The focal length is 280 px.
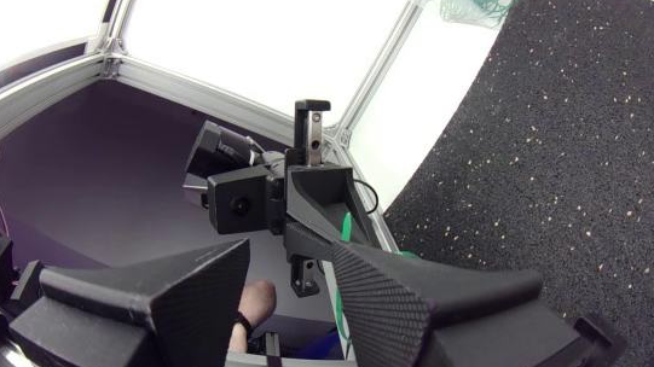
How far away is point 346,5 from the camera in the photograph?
0.65 metres

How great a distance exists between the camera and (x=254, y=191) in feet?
0.68

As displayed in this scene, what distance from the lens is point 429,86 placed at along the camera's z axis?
1.786ft

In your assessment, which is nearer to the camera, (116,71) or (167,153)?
(116,71)

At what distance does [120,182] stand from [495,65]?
197.9 cm

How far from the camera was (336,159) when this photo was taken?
764 millimetres

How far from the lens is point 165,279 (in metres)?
0.06

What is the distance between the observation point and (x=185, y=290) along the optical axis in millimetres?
61

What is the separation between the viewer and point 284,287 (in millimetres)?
1604

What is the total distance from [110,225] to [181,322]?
164.5cm

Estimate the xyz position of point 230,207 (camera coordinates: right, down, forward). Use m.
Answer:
(-0.074, 0.019, 0.202)

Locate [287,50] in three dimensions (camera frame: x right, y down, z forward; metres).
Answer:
(-0.103, -0.368, 0.688)

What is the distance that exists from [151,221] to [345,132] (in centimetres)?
130.7

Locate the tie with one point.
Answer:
(345, 226)

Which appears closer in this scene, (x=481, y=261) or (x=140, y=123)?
(x=481, y=261)

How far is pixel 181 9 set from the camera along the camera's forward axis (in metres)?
0.55

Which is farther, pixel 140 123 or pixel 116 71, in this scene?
pixel 140 123

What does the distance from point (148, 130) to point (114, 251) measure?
1.36m
